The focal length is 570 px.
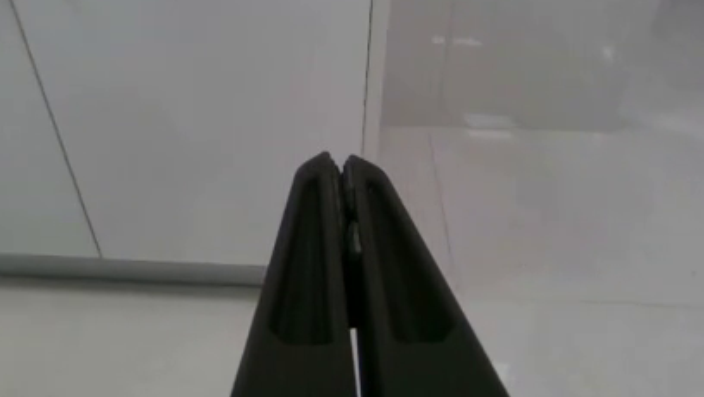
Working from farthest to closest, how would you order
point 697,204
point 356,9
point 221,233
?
point 697,204 > point 221,233 > point 356,9

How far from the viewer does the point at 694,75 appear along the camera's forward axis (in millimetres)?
1429

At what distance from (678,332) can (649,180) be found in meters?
0.358

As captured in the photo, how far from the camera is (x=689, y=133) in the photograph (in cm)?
125.0

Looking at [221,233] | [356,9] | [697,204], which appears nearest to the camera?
[356,9]

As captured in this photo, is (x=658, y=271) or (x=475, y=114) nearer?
(x=658, y=271)

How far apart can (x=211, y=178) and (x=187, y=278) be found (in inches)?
10.87

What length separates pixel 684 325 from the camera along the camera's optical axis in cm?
89.0

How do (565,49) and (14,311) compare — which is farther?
(565,49)

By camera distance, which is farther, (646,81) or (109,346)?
(646,81)

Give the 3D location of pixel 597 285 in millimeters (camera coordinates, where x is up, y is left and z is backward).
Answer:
(-140, -391, -942)

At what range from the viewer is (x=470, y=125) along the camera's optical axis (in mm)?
1299

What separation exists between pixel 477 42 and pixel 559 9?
16.5cm

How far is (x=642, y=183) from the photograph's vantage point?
1128 millimetres

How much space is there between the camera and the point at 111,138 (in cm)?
67.4

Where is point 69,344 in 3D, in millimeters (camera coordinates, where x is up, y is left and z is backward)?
(-222, 426, -820)

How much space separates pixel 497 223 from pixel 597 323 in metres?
0.235

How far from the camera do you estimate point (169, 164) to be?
0.697 meters

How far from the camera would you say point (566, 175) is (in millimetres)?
1140

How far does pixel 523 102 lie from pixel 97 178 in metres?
0.919

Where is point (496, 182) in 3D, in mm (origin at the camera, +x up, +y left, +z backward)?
(30, -276, -1121)

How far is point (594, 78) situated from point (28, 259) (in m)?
1.158

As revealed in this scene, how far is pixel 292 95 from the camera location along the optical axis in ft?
2.065
